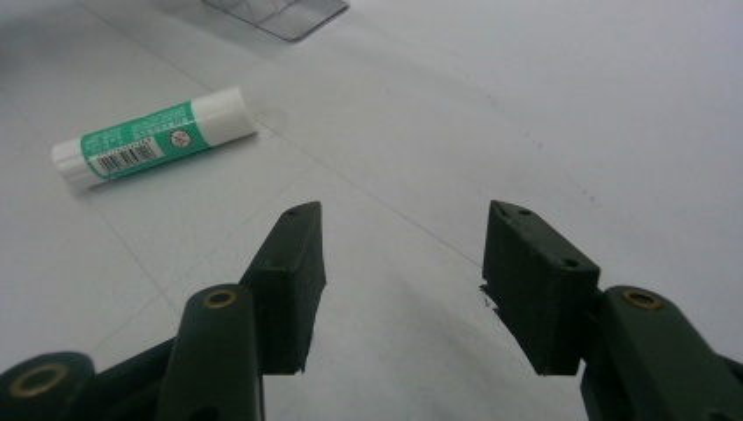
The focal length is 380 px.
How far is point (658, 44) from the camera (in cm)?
21.1
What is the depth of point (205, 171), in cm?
19.9
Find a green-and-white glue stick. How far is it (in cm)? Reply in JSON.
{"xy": [153, 135], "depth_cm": 18.7}
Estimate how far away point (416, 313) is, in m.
0.144
